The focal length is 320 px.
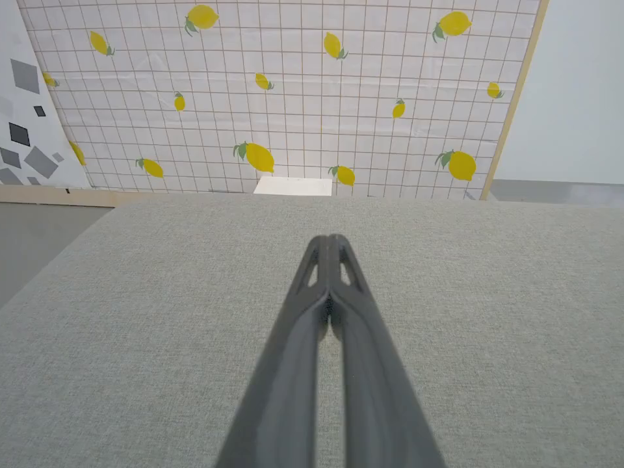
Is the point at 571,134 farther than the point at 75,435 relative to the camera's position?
Yes

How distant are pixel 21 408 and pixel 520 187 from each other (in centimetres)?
135.9

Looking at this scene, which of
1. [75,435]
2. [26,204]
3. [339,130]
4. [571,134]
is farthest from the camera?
[26,204]

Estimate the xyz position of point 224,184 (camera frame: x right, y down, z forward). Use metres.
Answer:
(-0.277, -0.161, 1.004)

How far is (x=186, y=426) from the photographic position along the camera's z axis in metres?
0.20

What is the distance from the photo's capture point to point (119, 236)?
38.2cm

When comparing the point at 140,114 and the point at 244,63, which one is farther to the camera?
the point at 140,114

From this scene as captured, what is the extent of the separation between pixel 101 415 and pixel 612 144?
1473 millimetres

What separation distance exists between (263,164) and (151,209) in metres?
0.55

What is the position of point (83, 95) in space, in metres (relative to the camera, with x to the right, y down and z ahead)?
(-0.640, -0.389, 0.860)

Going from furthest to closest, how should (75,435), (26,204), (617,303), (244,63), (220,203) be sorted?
(26,204)
(244,63)
(220,203)
(617,303)
(75,435)

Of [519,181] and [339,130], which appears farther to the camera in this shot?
[519,181]

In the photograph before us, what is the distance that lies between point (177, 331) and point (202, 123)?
767mm

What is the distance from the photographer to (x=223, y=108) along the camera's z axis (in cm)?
85.6

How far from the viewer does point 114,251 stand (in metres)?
0.35

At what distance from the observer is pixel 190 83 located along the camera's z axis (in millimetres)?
821

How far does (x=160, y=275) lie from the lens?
31.3cm

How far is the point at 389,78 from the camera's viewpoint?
78.2 centimetres

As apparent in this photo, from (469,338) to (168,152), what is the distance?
3.140ft

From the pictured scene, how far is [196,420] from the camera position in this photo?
20.3 centimetres

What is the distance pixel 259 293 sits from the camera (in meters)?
0.29

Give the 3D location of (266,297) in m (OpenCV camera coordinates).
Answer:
(-0.041, 0.056, 0.284)

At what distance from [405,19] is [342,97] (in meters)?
0.23
